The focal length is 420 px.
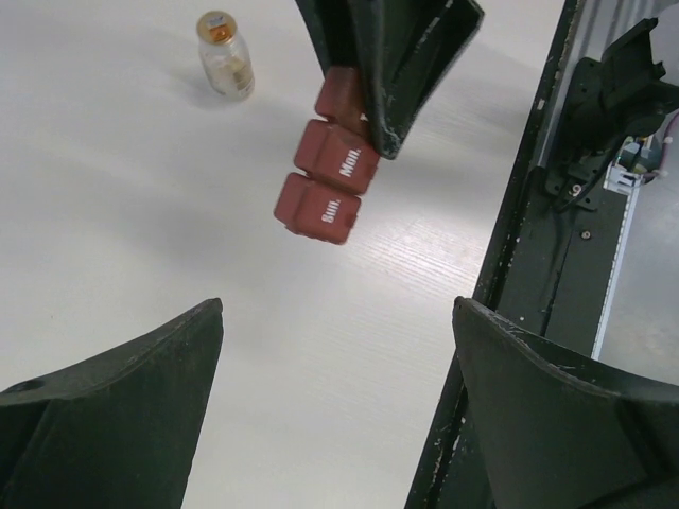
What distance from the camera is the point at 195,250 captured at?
0.45 meters

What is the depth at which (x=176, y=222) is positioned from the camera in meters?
0.45

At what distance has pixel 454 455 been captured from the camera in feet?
1.42

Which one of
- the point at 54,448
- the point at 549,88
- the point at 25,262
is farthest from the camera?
the point at 549,88

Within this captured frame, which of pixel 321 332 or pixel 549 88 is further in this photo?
pixel 549 88

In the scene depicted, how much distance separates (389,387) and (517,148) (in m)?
0.33

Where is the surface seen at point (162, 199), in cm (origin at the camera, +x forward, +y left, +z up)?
(45.7, 20.0, 6.4)

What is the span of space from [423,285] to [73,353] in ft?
1.23

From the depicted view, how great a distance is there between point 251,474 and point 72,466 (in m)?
0.39

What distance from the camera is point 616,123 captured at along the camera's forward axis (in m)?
0.42

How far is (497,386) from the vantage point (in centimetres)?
10.3

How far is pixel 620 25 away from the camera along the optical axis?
558 millimetres

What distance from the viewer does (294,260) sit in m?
0.46

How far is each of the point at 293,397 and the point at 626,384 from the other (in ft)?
1.29

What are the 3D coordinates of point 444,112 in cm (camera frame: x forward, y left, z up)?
(50.7, -12.4, 17.8)

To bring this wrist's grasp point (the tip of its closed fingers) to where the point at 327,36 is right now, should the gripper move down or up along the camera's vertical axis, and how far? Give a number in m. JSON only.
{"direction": "up", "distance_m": 0.127}

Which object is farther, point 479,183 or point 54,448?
point 479,183

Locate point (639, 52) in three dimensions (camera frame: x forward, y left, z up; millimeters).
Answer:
(381, -275, 191)

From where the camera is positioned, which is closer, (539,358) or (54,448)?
(54,448)

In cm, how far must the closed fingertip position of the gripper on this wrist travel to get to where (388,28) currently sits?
12.8

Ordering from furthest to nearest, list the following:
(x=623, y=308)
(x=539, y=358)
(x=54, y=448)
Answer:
(x=623, y=308) > (x=539, y=358) > (x=54, y=448)

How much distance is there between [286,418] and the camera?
1.398 feet

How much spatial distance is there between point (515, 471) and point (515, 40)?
0.58 meters

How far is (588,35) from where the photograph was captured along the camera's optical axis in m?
0.55

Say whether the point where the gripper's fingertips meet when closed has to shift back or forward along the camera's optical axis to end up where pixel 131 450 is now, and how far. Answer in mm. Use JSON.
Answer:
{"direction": "back", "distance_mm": 62}

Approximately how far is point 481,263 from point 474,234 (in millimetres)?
34

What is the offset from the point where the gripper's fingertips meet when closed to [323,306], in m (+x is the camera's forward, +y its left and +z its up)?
(0.301, 0.020, -0.036)
